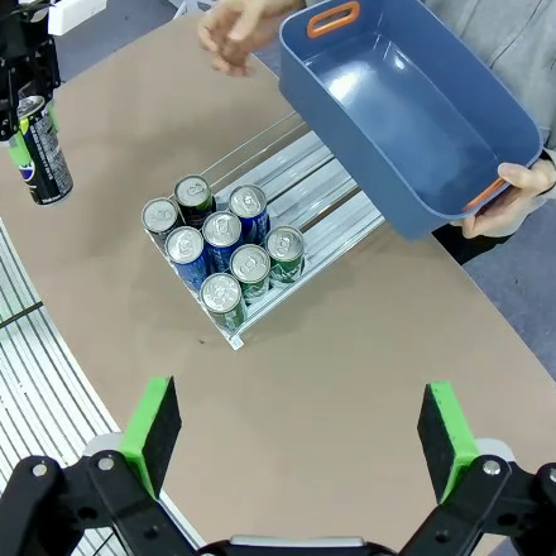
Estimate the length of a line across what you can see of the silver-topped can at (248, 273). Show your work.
Physical size: about 4.5 cm
Opposite edges: (237, 279), (269, 263)
Size in the image = sqrt((269 - 237)^2 + (279 - 263)^2) = 36 px
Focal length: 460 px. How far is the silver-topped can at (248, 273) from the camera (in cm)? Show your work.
Depth = focal length * physical size / size in the image = 460 * 4.5 / 36 = 57.5 cm
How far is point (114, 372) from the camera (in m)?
0.66
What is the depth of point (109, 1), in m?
2.07
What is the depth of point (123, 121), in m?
0.81
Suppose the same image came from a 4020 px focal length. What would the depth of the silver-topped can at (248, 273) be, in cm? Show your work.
Depth = focal length * physical size / size in the image = 4020 * 4.5 / 36 = 502.5 cm
